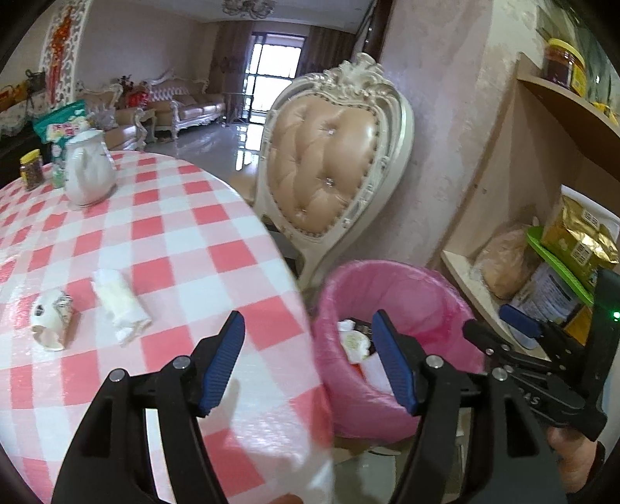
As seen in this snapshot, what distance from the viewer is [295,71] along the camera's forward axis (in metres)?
3.942

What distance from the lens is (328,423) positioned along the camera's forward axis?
0.576 ft

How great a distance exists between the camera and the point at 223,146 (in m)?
3.330

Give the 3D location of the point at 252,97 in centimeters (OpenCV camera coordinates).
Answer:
(-130.0, -352.3, 452.8)

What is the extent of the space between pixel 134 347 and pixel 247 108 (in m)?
5.747

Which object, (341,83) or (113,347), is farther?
(341,83)

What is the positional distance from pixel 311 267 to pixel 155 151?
11.039ft

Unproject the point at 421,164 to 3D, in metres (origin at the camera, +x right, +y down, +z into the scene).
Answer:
(0.229, -0.180, 0.429)

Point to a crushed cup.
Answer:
[51, 320]

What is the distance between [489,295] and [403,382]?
379 millimetres

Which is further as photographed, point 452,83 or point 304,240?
point 304,240

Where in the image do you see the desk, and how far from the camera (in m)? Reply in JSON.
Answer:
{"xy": [185, 240], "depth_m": 0.317}

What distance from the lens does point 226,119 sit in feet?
15.181

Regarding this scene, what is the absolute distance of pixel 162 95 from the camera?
292.6cm

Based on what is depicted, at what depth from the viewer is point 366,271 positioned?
0.349 metres

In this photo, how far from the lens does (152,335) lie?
0.639ft

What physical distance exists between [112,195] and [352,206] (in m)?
0.529

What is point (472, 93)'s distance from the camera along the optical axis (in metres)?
0.256

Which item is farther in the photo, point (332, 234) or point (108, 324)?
point (332, 234)

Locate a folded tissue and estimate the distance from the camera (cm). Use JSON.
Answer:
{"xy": [118, 302], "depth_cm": 18.5}
